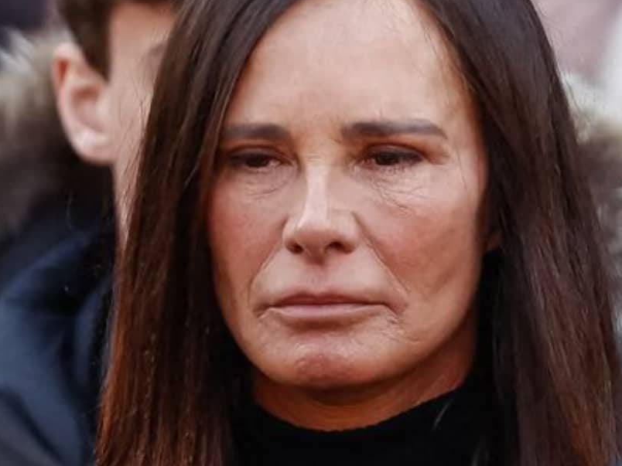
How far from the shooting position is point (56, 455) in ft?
22.2

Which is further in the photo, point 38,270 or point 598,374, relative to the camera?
point 38,270

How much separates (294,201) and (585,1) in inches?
218

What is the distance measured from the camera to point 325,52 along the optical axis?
5926 millimetres

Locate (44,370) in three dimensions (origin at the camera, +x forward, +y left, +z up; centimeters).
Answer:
(692, 31, -16)

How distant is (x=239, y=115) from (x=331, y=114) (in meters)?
0.10

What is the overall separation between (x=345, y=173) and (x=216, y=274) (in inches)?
8.9

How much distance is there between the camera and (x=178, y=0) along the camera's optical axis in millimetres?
6581

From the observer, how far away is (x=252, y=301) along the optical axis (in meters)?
5.99

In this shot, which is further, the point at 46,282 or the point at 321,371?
the point at 46,282

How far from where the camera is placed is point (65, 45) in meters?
7.60

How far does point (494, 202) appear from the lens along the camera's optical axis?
6157 millimetres

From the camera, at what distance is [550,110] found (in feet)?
20.3

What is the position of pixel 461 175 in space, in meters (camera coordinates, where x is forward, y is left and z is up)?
(6.06, -0.15, 0.06)

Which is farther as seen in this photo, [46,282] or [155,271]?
[46,282]

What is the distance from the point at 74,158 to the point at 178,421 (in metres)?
1.56

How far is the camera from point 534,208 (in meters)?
6.12

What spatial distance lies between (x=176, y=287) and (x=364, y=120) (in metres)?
0.31

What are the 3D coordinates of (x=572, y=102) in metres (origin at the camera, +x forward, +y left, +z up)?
(6.70, -0.30, 0.15)

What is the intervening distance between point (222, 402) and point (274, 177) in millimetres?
303

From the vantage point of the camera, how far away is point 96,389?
6.98 m
